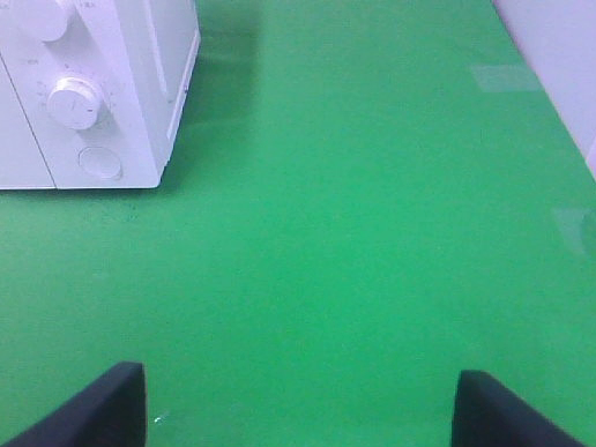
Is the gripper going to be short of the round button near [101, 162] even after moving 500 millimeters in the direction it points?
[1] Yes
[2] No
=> 2
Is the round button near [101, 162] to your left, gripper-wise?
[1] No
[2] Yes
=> 2
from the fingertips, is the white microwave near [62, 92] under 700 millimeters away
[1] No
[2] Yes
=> 2
